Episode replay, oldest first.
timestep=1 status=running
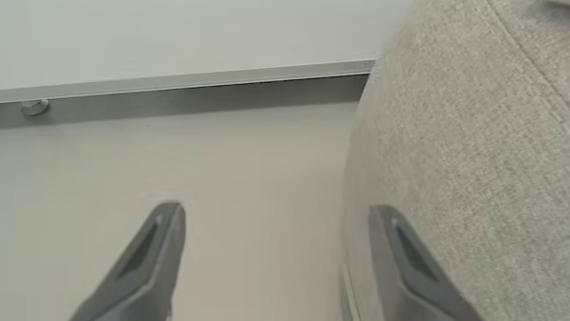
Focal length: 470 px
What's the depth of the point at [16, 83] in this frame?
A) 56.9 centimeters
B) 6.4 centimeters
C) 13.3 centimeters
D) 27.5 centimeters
A
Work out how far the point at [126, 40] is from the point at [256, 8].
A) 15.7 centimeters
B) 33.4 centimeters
A
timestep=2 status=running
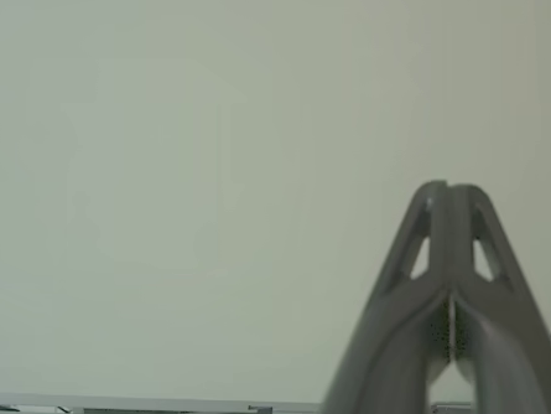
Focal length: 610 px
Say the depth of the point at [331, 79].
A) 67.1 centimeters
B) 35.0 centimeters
A
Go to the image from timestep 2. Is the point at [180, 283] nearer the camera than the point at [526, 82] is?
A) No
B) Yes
A
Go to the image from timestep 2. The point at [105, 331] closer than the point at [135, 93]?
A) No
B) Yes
A
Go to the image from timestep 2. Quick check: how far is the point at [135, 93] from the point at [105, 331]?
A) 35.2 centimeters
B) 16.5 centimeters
A
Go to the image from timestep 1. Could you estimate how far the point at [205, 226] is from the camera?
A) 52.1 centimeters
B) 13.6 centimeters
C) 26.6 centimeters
A
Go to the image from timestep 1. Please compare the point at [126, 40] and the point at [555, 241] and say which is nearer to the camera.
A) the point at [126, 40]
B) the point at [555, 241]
B
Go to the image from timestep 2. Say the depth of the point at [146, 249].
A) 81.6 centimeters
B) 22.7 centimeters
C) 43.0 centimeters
A
